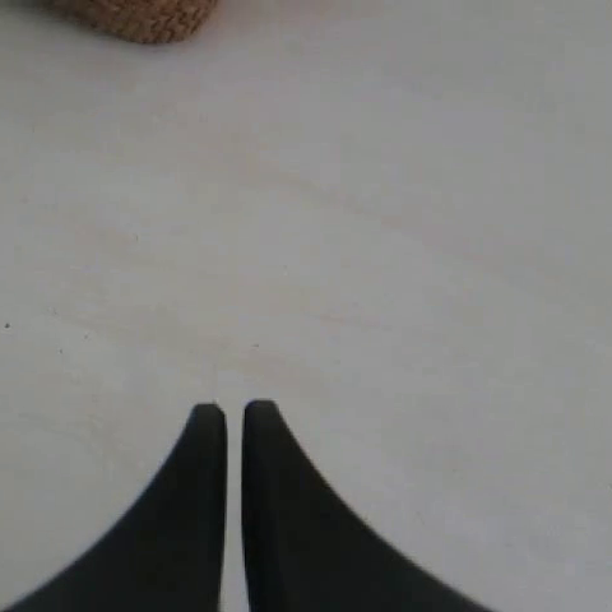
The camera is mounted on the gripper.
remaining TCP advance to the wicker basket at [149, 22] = 22.3 centimeters
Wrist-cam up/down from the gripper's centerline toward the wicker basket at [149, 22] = up
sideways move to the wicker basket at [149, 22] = 3.8 centimeters to the left
